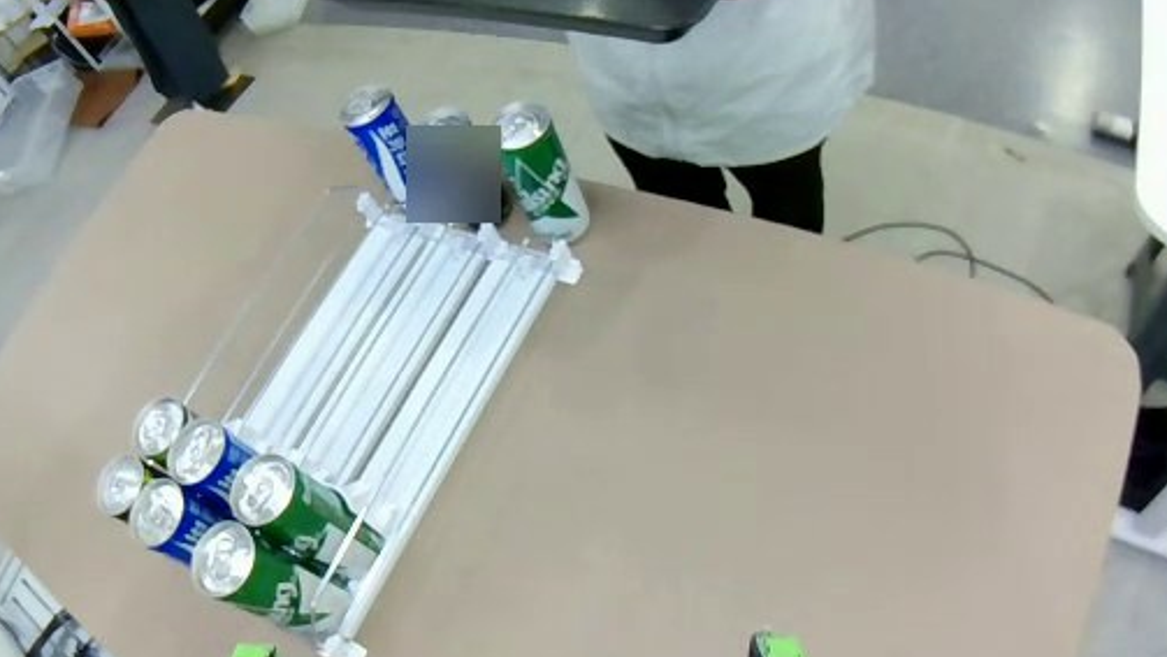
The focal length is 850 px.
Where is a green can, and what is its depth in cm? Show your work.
Location: (537, 163)
Opposite edges: (511, 185), (569, 161)
Size in pixels = √((569 - 511)² + (185 - 161)²) = 63 px
Physical size ≈ 5.2 cm
Depth = focal length × physical size / size in pixels = 850 × 5.2 / 63 = 70.2 cm
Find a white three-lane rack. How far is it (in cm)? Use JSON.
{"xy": [381, 365], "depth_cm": 72.8}
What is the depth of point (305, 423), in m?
0.726
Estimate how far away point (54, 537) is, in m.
0.779
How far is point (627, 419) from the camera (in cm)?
63.9
